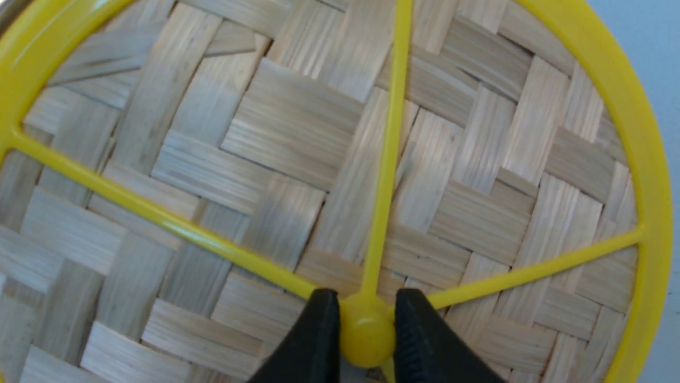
<question>Less than 50 mm between the lens and the spot at pixel 178,343?</question>
<answer>Nope</answer>
<question>In this picture, how far from the camera is the spot at pixel 262,154? Reply in plain English.</question>
<answer>131 mm, roughly.</answer>
<question>the depth at the spot at pixel 44,220? Reply in plain English.</question>
<answer>Somewhere near 128 mm.</answer>
<question>The spot at pixel 222,185 is how far from the camera? Reply in plain English.</question>
<answer>It's 130 mm away.</answer>
<question>Work out how far the spot at pixel 273,206 is from the camera's viewpoint. Reply in plain English.</question>
<answer>Its depth is about 132 mm.</answer>
<question>How far back from the lens is the spot at pixel 27,275? Reply in plain English.</question>
<answer>It's roughly 128 mm from the lens.</answer>
<question>Please tell me the depth of the spot at pixel 460,126 as seen from the camera. Reply in plain English.</question>
<answer>Somewhere near 140 mm.</answer>
<question>What distance is there between the spot at pixel 273,206 and the spot at pixel 178,343? Reply in plain English.</question>
<answer>That's roughly 45 mm.</answer>
